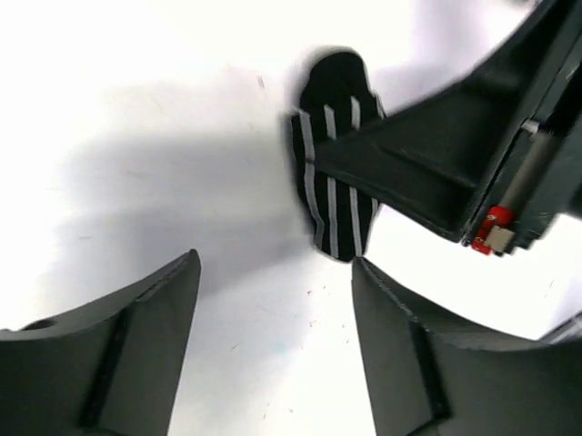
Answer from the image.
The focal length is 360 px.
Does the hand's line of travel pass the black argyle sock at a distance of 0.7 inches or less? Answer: No.
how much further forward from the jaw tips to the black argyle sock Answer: The black argyle sock is 3.3 inches ahead.
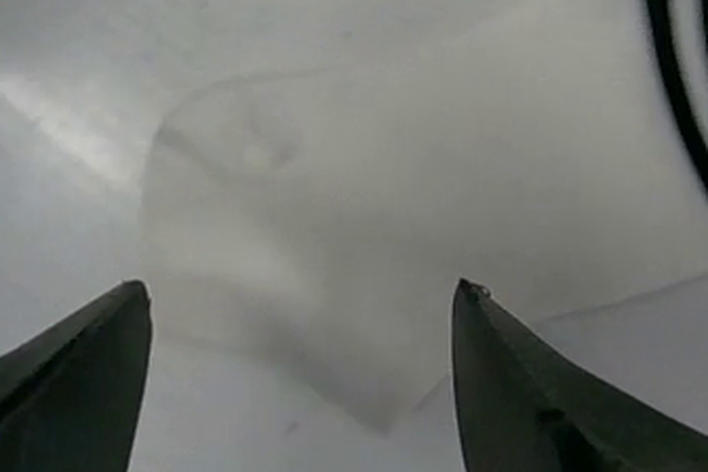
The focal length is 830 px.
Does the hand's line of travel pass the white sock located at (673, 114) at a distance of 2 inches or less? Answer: No.
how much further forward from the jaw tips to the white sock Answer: The white sock is 2.5 inches ahead.
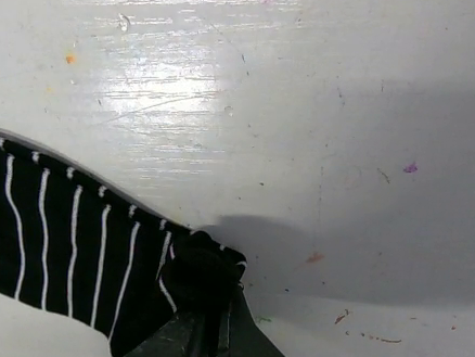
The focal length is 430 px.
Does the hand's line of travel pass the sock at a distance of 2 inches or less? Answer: No.
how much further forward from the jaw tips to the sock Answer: The sock is 1.1 inches ahead.
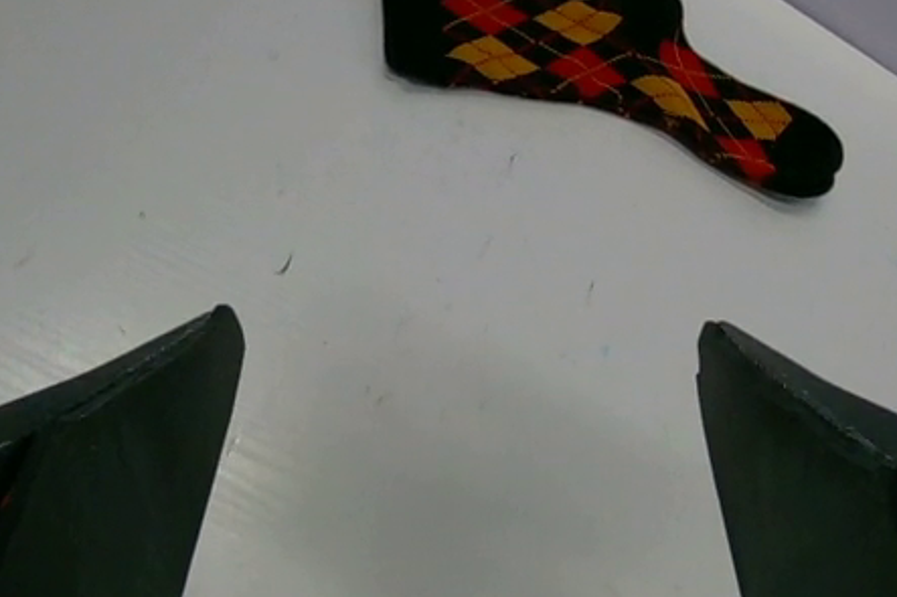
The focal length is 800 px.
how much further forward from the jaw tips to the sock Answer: The sock is 13.1 inches ahead.
